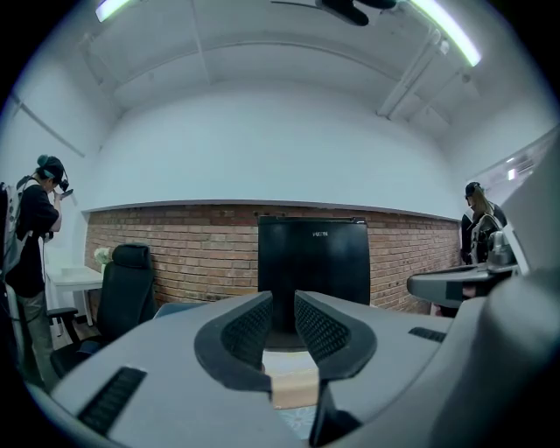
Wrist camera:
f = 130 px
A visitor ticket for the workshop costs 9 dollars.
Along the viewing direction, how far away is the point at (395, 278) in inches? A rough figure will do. 37 inches.
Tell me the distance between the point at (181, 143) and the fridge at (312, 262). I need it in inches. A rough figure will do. 54 inches.
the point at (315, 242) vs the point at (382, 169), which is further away The point at (382, 169).
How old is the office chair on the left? Can't tell from the photo
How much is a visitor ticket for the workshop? 9 dollars
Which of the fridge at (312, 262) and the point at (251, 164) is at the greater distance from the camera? The point at (251, 164).
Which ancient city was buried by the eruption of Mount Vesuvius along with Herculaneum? Pompeii was buried by the eruption in 79 AD.
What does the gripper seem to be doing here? Possibly reaching for or holding something between its fingers
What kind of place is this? An indoor room, like an office or lab
